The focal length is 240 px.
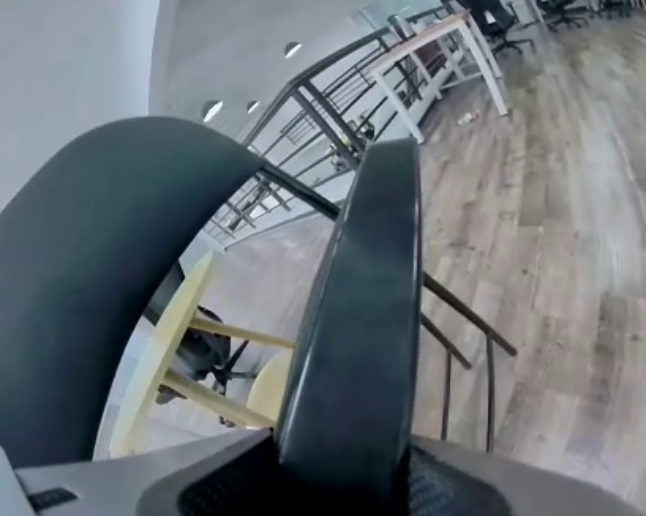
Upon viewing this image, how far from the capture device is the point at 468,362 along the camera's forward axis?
2.039 ft

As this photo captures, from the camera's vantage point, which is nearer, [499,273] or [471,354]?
[471,354]

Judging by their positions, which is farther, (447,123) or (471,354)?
(447,123)

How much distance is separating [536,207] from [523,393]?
76.0 centimetres

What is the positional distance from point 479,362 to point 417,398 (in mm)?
234

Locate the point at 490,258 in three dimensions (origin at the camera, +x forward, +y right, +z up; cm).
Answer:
(82.8, 64.5, 2.8)

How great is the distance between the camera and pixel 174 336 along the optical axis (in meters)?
0.337

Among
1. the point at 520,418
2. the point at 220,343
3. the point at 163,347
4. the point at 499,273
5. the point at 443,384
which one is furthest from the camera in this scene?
the point at 220,343

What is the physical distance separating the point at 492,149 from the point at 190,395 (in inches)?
72.25

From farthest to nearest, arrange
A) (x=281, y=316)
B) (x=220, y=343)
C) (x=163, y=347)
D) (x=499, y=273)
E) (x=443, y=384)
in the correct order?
(x=281, y=316) → (x=220, y=343) → (x=499, y=273) → (x=443, y=384) → (x=163, y=347)

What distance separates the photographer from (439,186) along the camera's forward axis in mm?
1365

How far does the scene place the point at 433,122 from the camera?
2111 millimetres

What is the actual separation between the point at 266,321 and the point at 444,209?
4.748ft

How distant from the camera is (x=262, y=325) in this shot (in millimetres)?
1788

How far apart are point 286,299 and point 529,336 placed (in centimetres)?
153.8

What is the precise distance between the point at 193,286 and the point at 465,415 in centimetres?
78.2

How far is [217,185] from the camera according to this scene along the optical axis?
23.5 cm

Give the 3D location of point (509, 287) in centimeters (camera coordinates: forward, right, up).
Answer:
(69.8, 64.0, -7.2)

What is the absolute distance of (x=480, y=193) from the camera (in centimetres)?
109.5

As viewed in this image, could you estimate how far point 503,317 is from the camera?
0.648m

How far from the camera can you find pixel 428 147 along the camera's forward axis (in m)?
1.813

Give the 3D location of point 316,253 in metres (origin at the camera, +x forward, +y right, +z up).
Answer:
(1.928, -0.050, 0.039)
